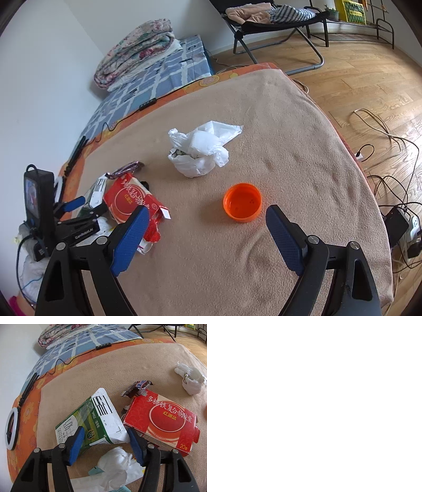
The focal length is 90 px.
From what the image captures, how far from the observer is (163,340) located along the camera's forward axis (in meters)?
0.28

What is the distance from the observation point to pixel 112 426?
0.369ft

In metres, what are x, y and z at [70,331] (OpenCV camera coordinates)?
(-0.383, -0.859, 0.688)

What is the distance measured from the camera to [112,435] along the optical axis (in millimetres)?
105

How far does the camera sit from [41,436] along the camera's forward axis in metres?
0.20

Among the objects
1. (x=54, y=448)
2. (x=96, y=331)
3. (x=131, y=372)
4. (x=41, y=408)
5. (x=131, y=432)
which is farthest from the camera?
(x=96, y=331)

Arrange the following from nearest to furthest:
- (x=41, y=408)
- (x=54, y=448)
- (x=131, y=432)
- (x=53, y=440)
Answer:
1. (x=54, y=448)
2. (x=131, y=432)
3. (x=53, y=440)
4. (x=41, y=408)

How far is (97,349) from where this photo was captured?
12.66 inches

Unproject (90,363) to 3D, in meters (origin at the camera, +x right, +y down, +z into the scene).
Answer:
(-0.042, -0.140, 0.259)

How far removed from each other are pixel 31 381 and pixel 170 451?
58.2 cm

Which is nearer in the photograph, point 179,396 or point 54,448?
point 54,448

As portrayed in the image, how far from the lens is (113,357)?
24.4cm

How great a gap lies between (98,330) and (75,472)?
3.049 ft

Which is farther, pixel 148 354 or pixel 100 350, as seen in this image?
pixel 100 350

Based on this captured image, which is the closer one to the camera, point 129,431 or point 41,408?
point 129,431

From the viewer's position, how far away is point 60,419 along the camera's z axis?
20.3 centimetres

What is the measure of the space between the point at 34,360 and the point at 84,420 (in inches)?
45.48

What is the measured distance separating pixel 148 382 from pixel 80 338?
0.77m

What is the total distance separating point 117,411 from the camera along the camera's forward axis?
17.3 cm

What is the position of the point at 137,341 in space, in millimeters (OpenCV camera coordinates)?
(151, -295, 302)

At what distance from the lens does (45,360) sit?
1.890 ft

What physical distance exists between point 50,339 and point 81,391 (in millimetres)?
1027

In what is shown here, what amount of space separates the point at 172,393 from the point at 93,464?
0.707 feet
